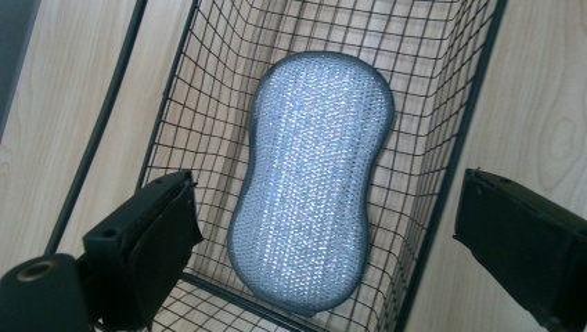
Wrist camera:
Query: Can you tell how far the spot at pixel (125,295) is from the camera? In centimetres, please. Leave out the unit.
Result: 6.1
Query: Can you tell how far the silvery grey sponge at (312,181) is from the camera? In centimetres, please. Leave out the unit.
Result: 19.4
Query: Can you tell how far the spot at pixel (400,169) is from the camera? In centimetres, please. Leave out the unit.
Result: 20.0
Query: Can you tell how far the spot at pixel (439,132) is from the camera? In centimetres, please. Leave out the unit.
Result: 19.5
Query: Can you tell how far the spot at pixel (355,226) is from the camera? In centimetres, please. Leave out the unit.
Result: 18.7
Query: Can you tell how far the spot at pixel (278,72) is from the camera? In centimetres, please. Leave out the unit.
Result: 20.8
